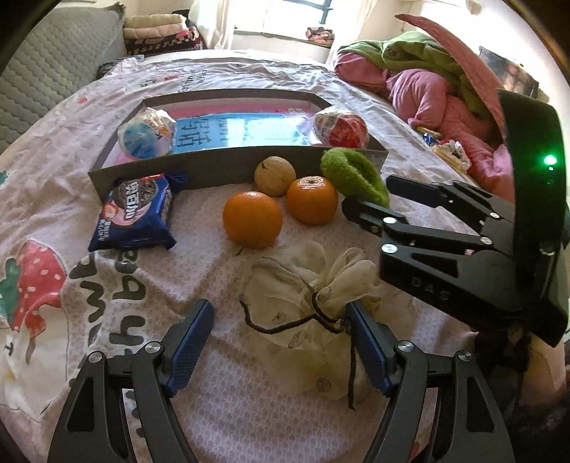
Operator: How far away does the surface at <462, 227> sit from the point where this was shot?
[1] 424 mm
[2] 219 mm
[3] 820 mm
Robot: 2
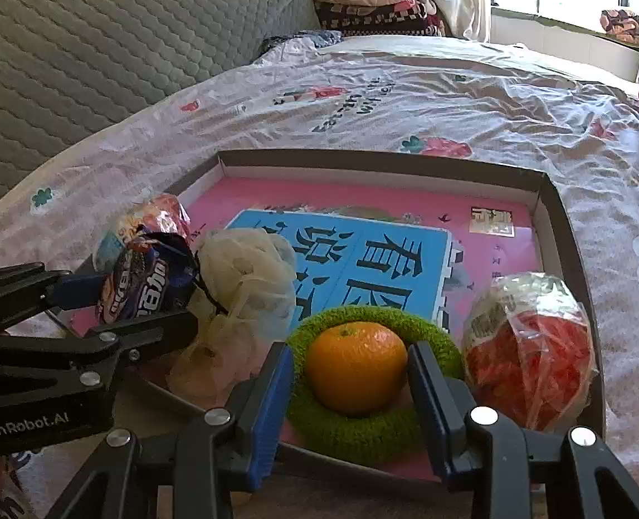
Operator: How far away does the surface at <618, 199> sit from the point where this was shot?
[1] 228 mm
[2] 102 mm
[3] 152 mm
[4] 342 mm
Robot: 1
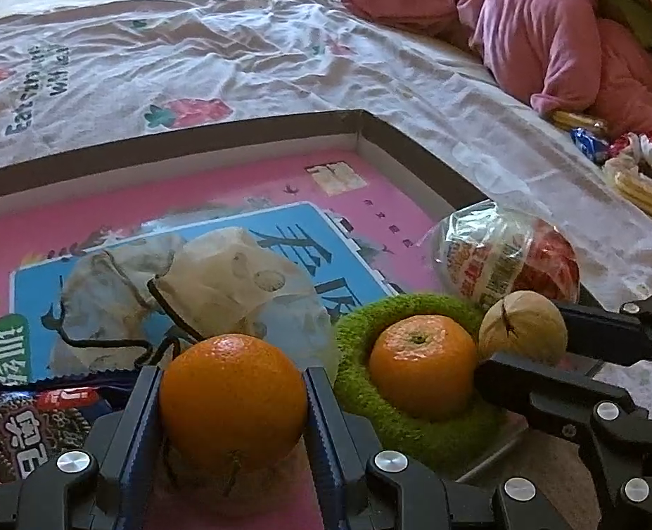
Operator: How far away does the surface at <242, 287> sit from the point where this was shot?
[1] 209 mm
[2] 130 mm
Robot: 2
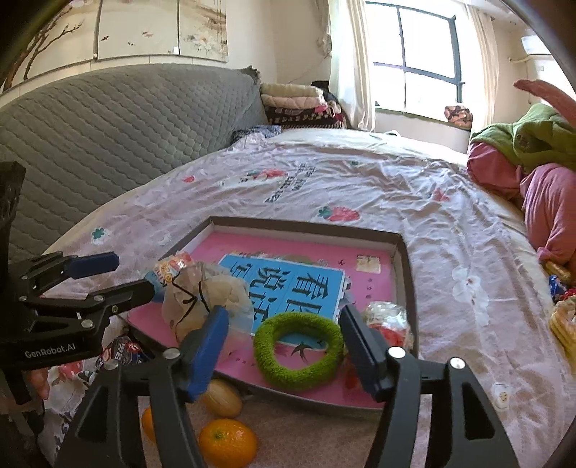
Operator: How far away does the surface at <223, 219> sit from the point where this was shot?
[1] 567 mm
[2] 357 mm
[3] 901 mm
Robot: 2
